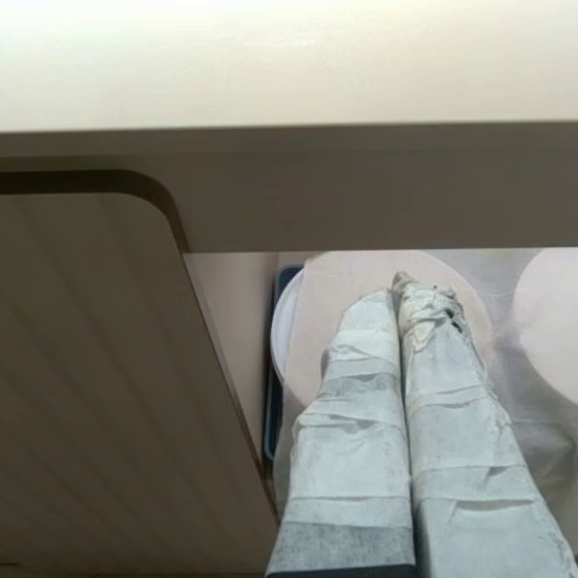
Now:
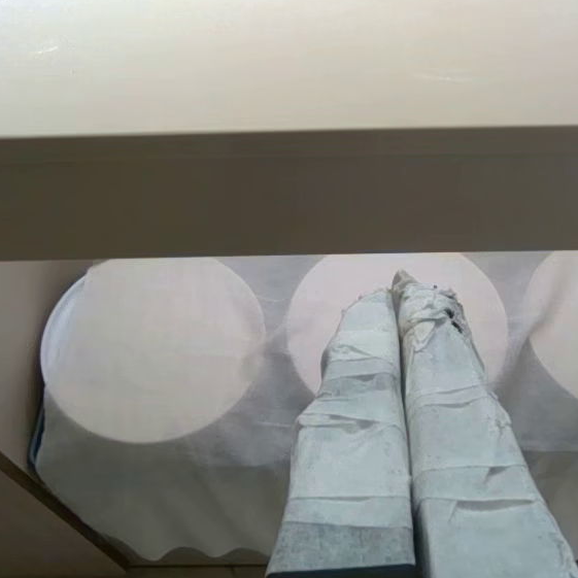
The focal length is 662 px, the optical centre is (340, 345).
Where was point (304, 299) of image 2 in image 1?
[525, 294]
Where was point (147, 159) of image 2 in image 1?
out of view
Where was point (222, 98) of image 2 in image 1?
out of view
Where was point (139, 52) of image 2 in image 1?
out of view
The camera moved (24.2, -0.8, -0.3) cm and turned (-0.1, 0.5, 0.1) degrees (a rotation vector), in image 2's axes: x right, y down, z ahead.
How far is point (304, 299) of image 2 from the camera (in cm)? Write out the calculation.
Match in image 1: (525, 294)
Lens distortion: small
With the camera's turn undone = (525, 294) rotated by (0.1, -0.5, -0.1) degrees = (519, 293)
Disparity in x = 519 - 304 = 215 px
Pixels from centre = 519 - 340 = 179 px
Depth = (focal length · move right - pixels from centre · move ahead) / disparity = (662 · 24.2 - 179 · (-0.3)) / 215 = (16020.4 - (-53.7)) / 215 = 16074.1 / 215 = 74.8 cm
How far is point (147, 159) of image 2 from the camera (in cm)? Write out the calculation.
Match in image 1: out of view, so can't triangulate
Depth ≈ 30.4 cm
